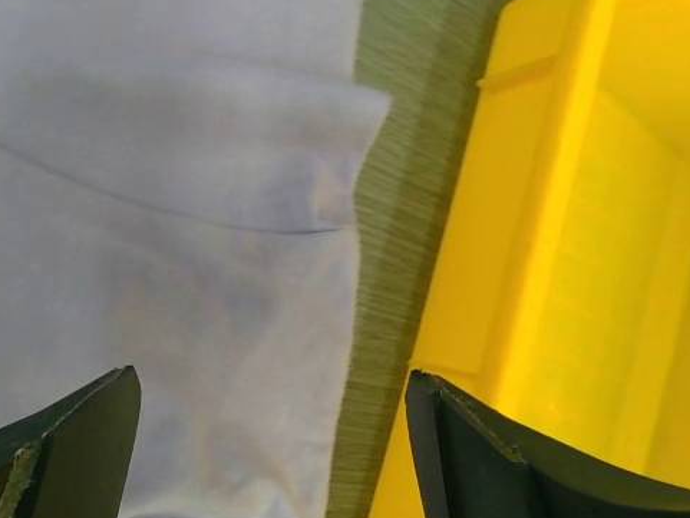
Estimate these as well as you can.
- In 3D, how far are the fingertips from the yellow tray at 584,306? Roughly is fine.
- around 23 cm
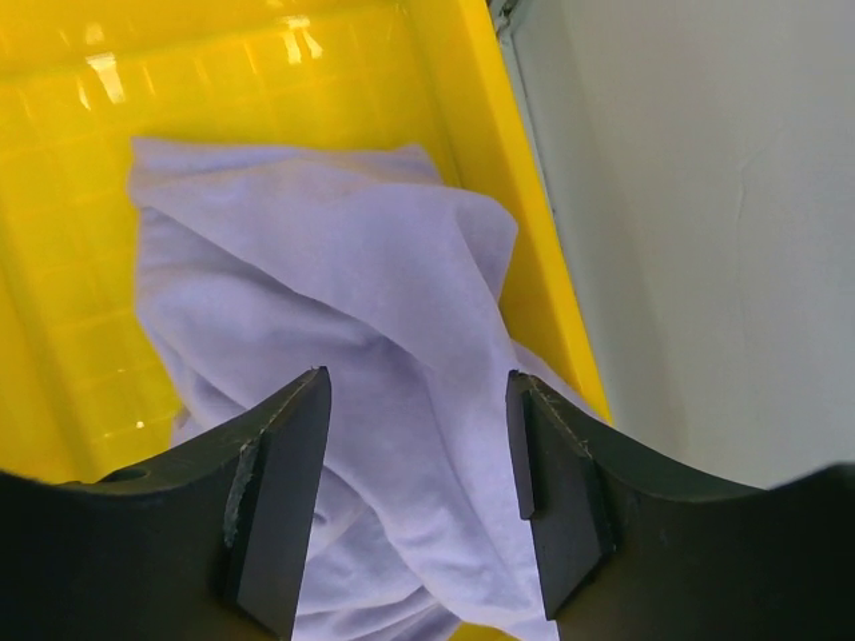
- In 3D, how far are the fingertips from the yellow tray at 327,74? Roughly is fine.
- around 19 cm
